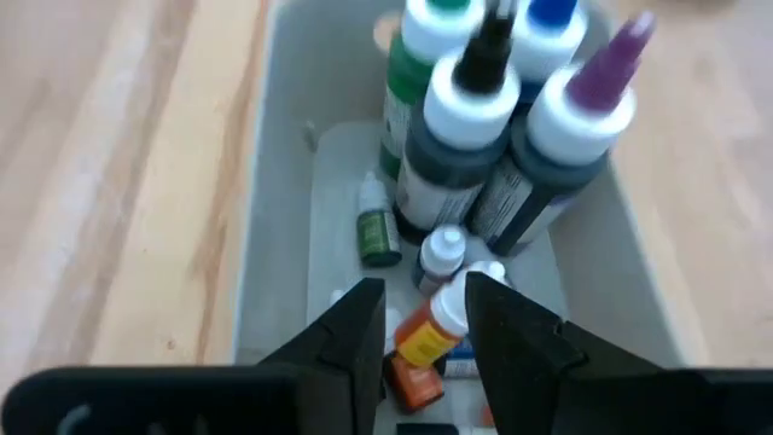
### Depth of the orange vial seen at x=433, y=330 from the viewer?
Estimated at 13.1 centimetres.

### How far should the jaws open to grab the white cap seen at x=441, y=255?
1.7 centimetres

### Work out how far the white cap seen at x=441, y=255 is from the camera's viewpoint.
Its depth is about 14.8 centimetres.

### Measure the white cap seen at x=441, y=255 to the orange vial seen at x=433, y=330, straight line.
Approximately 3.0 centimetres.

